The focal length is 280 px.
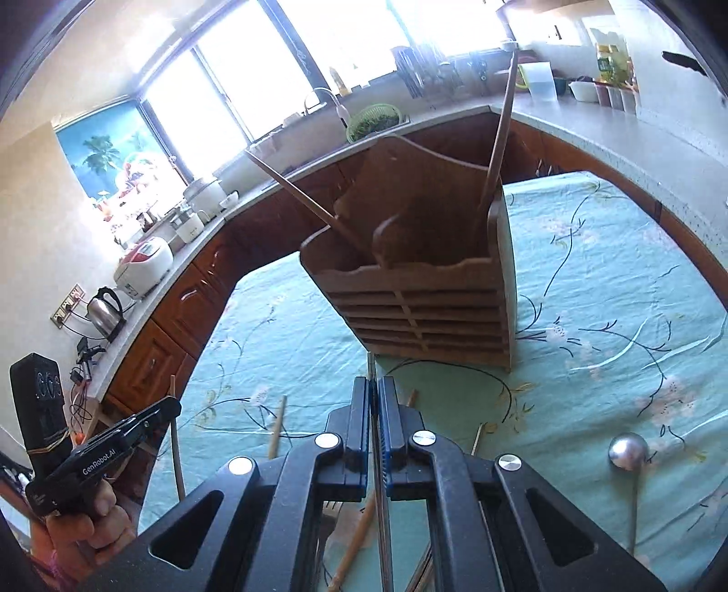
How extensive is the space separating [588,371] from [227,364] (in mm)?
445

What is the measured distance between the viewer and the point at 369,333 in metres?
0.246

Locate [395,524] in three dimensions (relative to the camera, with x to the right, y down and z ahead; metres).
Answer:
(0.018, 0.151, 0.156)

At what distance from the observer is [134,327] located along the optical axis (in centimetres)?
76.3

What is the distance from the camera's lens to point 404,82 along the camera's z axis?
105.6 cm

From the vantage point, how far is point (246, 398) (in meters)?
0.312

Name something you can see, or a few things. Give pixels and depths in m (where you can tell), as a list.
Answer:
- wooden holder (423, 283): 0.166 m
- thin metal chopstick (372, 364)

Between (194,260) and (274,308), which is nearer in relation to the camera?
(274,308)

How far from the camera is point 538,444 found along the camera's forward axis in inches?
6.01

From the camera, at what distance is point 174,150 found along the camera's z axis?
155.5 centimetres

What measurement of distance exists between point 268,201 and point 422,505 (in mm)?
1350

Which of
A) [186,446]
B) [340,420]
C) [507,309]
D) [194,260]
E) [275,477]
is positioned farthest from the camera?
[194,260]

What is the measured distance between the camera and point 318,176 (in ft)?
3.641

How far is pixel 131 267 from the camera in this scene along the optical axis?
0.874 m

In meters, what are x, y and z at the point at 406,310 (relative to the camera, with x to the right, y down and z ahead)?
(0.026, -0.001, 0.196)

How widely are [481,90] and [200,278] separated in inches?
65.36

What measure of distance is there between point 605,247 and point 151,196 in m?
2.307

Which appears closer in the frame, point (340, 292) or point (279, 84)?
point (340, 292)
